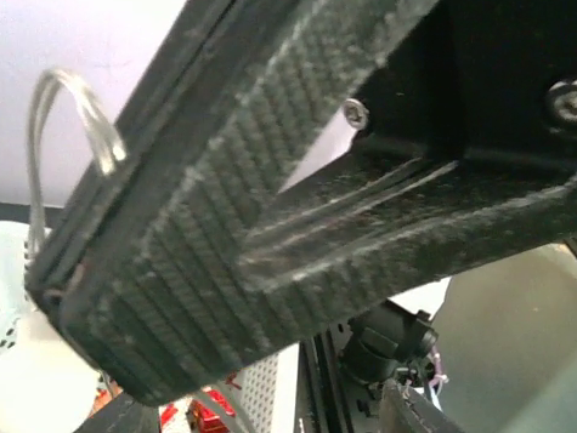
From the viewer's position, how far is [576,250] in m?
0.909

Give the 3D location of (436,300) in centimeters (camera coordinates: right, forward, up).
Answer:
(14.5, 46.8, -8.3)

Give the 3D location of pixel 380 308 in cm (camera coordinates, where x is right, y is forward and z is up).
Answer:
(9.4, 48.7, -9.5)

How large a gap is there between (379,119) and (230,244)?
2.21 inches

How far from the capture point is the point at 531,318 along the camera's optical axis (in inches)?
28.99

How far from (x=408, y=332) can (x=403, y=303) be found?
3.0 cm

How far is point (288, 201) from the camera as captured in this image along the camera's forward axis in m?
0.069

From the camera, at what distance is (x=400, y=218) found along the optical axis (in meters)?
0.059

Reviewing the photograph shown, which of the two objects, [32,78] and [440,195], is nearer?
[440,195]

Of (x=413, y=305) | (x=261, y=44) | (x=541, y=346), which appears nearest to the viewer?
(x=261, y=44)

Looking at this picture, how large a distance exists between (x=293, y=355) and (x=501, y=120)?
0.408m

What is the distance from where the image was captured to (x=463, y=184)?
6.8 cm

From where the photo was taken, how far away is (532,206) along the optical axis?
6.2 centimetres

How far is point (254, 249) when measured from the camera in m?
0.053

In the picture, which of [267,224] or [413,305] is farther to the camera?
[413,305]

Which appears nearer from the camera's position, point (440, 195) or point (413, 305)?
point (440, 195)

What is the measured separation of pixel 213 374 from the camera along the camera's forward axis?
45 mm

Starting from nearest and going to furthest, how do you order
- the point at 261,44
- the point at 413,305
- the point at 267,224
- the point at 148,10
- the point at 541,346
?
the point at 261,44, the point at 267,224, the point at 413,305, the point at 148,10, the point at 541,346

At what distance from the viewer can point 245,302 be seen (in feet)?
0.143

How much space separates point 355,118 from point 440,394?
1.883 ft

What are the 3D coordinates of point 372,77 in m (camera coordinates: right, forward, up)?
(0.014, 0.084, 0.024)

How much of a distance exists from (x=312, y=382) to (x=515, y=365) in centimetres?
29.8
